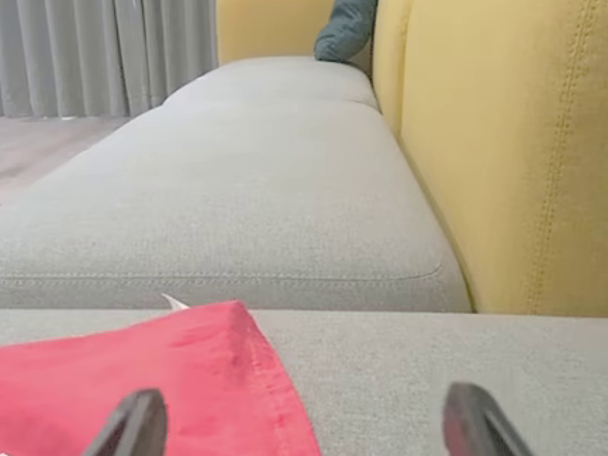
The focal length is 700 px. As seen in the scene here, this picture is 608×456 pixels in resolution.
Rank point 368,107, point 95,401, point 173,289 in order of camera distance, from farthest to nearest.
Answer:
point 368,107 > point 173,289 > point 95,401

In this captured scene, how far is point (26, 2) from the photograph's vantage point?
3.767 meters

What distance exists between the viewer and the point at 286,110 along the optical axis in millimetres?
1388

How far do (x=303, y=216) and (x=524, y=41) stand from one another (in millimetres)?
264

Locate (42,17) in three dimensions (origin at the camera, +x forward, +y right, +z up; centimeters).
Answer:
(378.9, -134.9, 106.8)

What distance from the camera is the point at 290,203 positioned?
2.537 feet

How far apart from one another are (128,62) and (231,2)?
45.46 inches

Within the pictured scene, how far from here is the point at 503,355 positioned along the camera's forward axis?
0.398 meters

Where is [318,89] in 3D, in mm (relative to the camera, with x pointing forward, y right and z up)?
(1795, 35, 333)

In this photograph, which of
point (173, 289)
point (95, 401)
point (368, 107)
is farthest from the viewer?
point (368, 107)

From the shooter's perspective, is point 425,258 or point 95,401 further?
point 425,258

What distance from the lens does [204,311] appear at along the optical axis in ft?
1.267

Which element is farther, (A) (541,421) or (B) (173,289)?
(B) (173,289)

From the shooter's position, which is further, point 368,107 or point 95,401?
point 368,107

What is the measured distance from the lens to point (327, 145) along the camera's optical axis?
108.6 cm

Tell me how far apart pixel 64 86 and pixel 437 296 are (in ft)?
11.814

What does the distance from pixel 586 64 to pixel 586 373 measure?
0.270 metres

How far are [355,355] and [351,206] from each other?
0.419 meters

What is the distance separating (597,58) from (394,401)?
342 millimetres

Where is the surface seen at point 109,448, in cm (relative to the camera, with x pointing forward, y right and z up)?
(9.2, -2.7, -3.0)

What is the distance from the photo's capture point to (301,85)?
1906 mm

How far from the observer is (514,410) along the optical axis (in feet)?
1.083

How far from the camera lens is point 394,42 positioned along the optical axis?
1727mm
